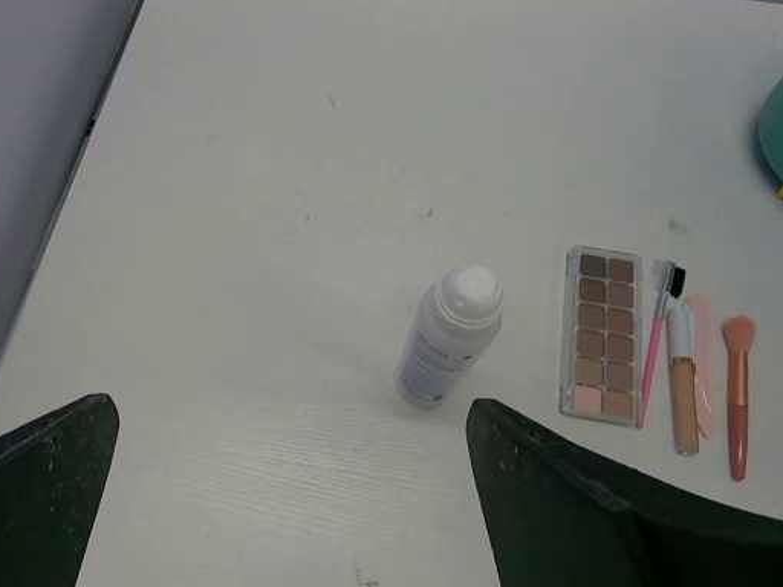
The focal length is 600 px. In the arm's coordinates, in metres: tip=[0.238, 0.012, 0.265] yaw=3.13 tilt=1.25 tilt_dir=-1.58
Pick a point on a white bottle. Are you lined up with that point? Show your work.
White bottle: pixel (458, 321)
Going straight down, the gripper lands at: (308, 509)
Gap right in the picture ≈ 0.071 m
Gap up in the picture ≈ 0.073 m
Picture right, in the arm's axes = (cos(yaw), sin(yaw)) = (cos(3.13), sin(3.13)) = (-1.000, 0.012)
Picture up, in the arm's axes = (-sin(yaw), cos(yaw)) = (-0.012, -1.000)
Move = gap right × picture right + gap up × picture up = 0.071 × (-1.000, 0.012) + 0.073 × (-0.012, -1.000) = (-0.072, -0.072) m
New position = tip + move = (0.238, 0.012) + (-0.072, -0.072) = (0.166, -0.060) m
Distance to move = √((-0.072)² + (-0.072)²) = 0.102 m
Lined up (within 0.02 m)? 0.102 ≥ 0.02, so no
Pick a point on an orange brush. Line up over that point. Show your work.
Orange brush: pixel (739, 329)
Going straight down, the gripper lands at: (308, 509)
Gap right in the picture ≈ 0.309 m
Gap up in the picture ≈ 0.127 m
Picture right, in the arm's axes = (cos(yaw), sin(yaw)) = (cos(3.13), sin(3.13)) = (-1.000, 0.012)
Picture up, in the arm's axes = (-sin(yaw), cos(yaw)) = (-0.012, -1.000)
Move = gap right × picture right + gap up × picture up = 0.309 × (-1.000, 0.012) + 0.127 × (-0.012, -1.000) = (-0.311, -0.123) m
New position = tip + move = (0.238, 0.012) + (-0.311, -0.123) = (-0.073, -0.111) m
Distance to move = √((-0.311)² + (-0.123)²) = 0.334 m
Lined up already (within 0.02 m)? 0.334 ≥ 0.02, so no
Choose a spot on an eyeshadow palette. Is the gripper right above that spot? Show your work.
Eyeshadow palette: pixel (600, 353)
Going straight down, the gripper lands at: (308, 509)
Gap right in the picture ≈ 0.206 m
Gap up in the picture ≈ 0.108 m
Picture right, in the arm's axes = (cos(yaw), sin(yaw)) = (cos(3.13), sin(3.13)) = (-1.000, 0.012)
Picture up, in the arm's axes = (-sin(yaw), cos(yaw)) = (-0.012, -1.000)
Move = gap right × picture right + gap up × picture up = 0.206 × (-1.000, 0.012) + 0.108 × (-0.012, -1.000) = (-0.207, -0.106) m
New position = tip + move = (0.238, 0.012) + (-0.207, -0.106) = (0.031, -0.094) m
Distance to move = √((-0.207)² + (-0.106)²) = 0.233 m
Lined up (within 0.02 m)? 0.233 ≥ 0.02, so no
